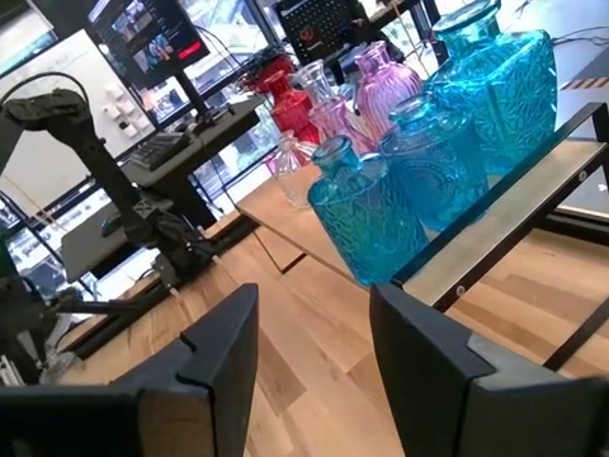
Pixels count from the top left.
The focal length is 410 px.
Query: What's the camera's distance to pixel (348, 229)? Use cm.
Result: approximately 28 centimeters
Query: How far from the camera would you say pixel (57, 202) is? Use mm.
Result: approximately 2950 millimeters
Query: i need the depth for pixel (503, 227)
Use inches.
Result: approximately 12 inches
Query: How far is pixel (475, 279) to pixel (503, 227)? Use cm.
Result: approximately 4 centimeters
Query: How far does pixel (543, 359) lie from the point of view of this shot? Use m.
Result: approximately 0.37 meters
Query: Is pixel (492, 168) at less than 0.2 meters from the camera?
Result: no
